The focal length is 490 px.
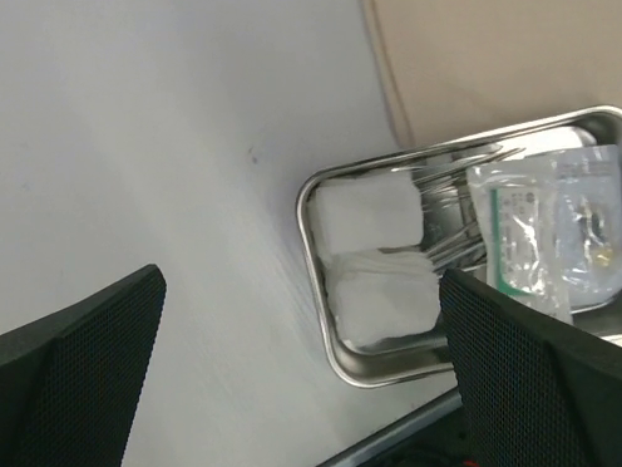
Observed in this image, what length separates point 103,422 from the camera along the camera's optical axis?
108 mm

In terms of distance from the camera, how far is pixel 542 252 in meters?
0.352

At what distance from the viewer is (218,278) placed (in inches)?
15.44

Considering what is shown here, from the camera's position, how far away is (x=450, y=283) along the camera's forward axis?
0.142 meters

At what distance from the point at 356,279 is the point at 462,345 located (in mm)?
217

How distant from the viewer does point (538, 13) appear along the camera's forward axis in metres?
0.354

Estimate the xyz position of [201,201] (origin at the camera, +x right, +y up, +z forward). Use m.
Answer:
(-0.087, 0.026, 0.386)

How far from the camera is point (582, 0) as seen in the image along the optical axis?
35.1cm

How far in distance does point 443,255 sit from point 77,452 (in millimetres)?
317

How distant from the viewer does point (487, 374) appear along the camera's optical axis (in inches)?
4.51

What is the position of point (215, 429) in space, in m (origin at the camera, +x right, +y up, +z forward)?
(-0.079, -0.161, 0.406)

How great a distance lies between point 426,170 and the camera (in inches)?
14.42

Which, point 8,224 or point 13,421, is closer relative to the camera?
point 13,421

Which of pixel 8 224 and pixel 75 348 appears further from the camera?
pixel 8 224

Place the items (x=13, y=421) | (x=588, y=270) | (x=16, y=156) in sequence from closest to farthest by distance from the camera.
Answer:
1. (x=13, y=421)
2. (x=588, y=270)
3. (x=16, y=156)

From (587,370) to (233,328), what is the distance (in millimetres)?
340

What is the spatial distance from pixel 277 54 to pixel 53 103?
18.5 centimetres

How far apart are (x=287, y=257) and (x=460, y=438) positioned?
197 mm

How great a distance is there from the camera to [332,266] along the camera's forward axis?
0.357 meters

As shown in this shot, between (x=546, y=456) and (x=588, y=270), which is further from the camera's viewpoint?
(x=588, y=270)

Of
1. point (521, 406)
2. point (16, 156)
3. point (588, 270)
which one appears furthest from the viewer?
point (16, 156)

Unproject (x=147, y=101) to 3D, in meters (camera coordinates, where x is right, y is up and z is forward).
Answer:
(-0.129, 0.105, 0.380)

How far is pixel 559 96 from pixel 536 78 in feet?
0.072
